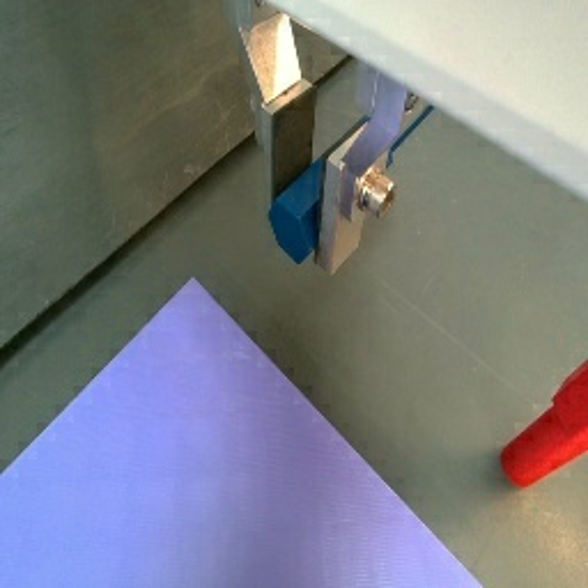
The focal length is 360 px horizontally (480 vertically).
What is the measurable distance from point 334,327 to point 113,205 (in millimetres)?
133

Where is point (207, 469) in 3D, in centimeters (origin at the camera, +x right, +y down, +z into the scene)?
(-2.3, 3.9, 10.6)

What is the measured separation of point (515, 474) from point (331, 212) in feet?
0.395

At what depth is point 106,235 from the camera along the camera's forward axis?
0.653 feet

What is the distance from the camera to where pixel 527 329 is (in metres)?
0.196

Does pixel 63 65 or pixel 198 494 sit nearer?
pixel 198 494

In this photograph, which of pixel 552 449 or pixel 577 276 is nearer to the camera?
pixel 552 449

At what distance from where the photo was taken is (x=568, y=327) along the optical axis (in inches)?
7.80

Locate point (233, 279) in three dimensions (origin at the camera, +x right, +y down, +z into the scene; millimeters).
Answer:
(-31, -7, 207)

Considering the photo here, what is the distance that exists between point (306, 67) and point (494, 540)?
260mm

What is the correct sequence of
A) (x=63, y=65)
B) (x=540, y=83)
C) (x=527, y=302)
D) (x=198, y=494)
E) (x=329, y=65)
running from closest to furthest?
(x=540, y=83), (x=198, y=494), (x=63, y=65), (x=527, y=302), (x=329, y=65)

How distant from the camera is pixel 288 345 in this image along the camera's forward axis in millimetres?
188

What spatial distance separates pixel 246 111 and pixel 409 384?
0.565 feet

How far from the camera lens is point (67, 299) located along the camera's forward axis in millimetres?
197

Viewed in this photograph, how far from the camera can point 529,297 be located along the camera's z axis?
0.677 ft

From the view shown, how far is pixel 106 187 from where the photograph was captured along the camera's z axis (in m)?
0.199

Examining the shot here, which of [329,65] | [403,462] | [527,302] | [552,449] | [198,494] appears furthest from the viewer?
[329,65]

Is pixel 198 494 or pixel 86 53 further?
pixel 86 53

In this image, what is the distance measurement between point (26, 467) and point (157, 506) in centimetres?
4.1

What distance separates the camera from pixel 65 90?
0.186m

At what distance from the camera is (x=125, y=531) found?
0.098m

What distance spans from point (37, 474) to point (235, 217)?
0.152m

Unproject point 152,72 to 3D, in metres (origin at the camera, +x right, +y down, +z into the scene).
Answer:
(-0.079, -0.100, 0.211)
